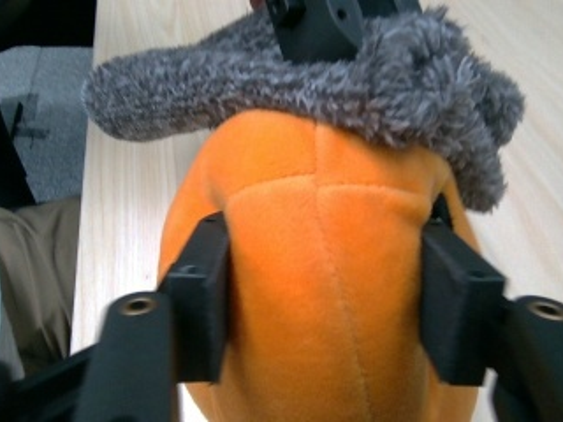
Euclidean distance the orange plush toy at (321,229) to the cloth at (259,80) = 0.040 m.
Euclidean distance the spot at pixel (74,173) to the spot at pixel (187,331) = 1.227 m.
Euclidean distance the spot at pixel (377,252) to the spot at pixel (39,153) = 1.353 m.
Euclidean distance the spot at pixel (458,373) to the spot at pixel (11,53) = 1.893 m.
the orange plush toy at (321,229) depth (from camera) = 0.079 m.
the spot at pixel (39,153) z-depth = 1.175 m.
depth reading for the cloth at (259,80) = 0.092 m.
depth diff the spot at pixel (74,173) - the spot at pixel (187,331) = 1.062 m.
